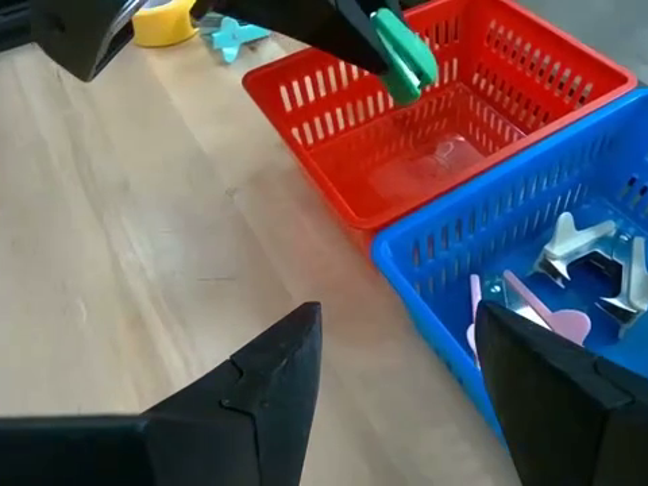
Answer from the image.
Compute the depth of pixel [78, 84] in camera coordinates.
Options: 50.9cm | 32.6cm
32.6cm
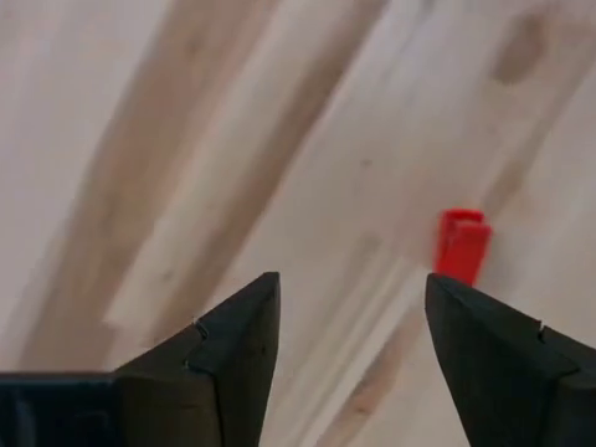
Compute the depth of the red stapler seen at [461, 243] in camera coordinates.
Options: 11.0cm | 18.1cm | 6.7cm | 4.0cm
18.1cm
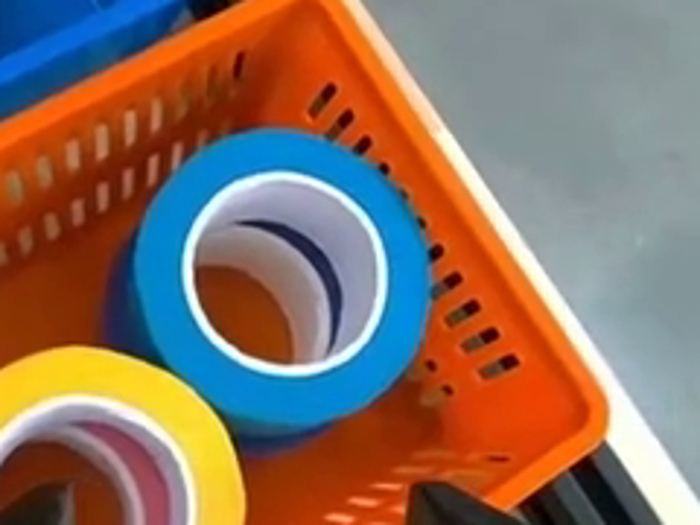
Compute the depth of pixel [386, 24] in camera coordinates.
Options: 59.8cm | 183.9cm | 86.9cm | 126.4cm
126.4cm
